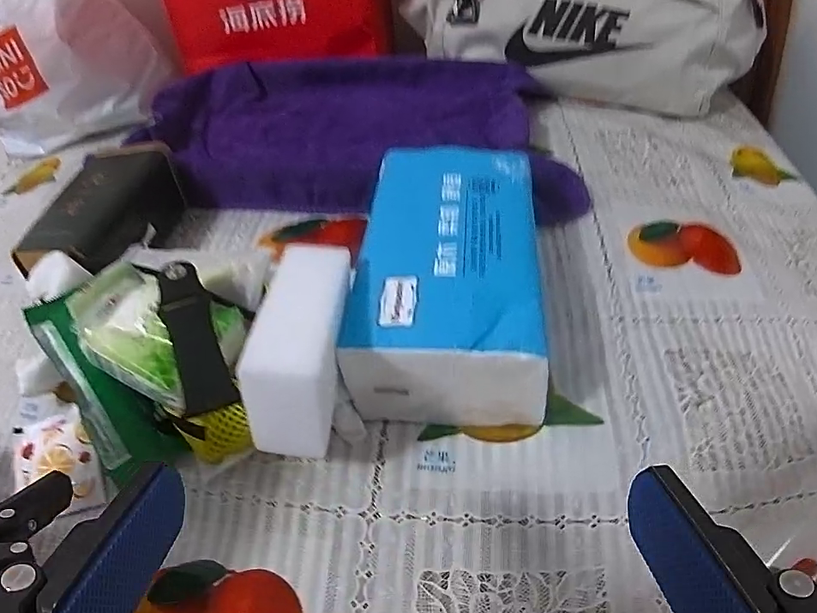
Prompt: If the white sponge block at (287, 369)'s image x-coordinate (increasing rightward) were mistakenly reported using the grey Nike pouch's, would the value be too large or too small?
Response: too large

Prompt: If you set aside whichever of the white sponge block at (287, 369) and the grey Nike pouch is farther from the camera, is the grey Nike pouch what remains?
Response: no

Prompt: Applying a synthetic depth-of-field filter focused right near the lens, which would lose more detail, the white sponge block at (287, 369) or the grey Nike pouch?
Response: the grey Nike pouch

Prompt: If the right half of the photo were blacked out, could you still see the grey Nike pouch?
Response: no

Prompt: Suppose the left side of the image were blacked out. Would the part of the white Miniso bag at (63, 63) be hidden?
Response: yes

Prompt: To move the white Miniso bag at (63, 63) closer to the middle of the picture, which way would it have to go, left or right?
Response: right

